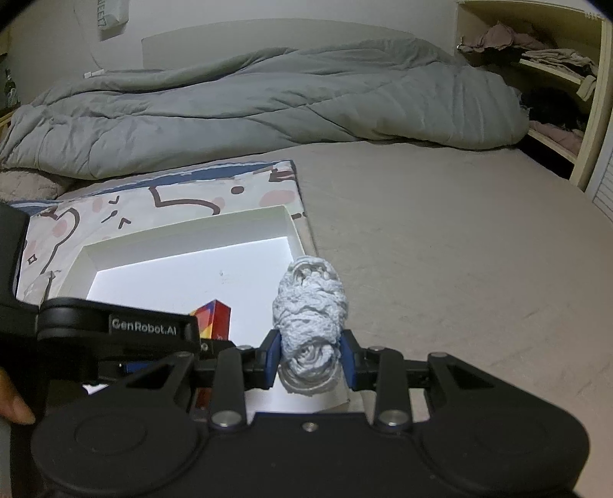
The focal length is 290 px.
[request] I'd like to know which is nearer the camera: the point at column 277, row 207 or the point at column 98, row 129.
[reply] the point at column 277, row 207
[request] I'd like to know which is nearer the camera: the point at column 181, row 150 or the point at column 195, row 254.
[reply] the point at column 195, row 254
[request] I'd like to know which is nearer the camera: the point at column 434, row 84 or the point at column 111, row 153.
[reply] the point at column 111, row 153
